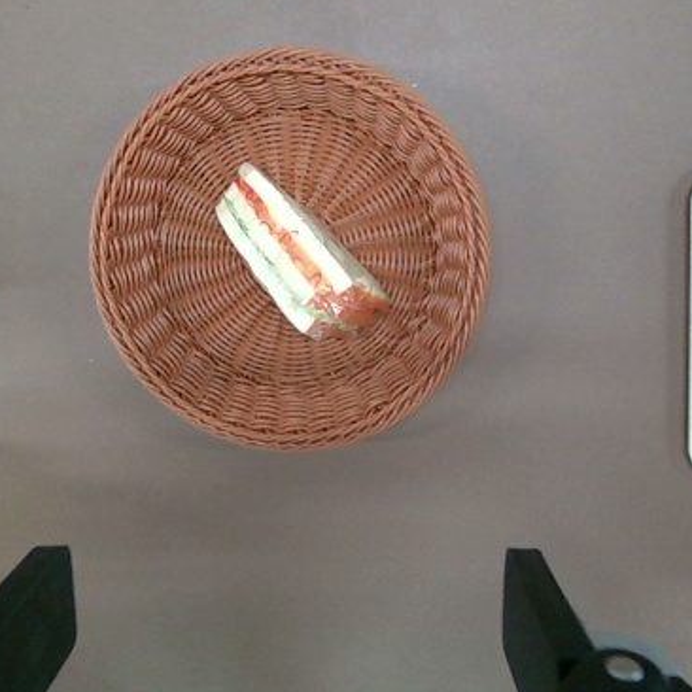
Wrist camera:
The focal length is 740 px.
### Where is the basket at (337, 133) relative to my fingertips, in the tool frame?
Right: 0.6 cm, then up: 12.9 cm, then forward: 41.8 cm

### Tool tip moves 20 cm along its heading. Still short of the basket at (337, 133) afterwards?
Yes

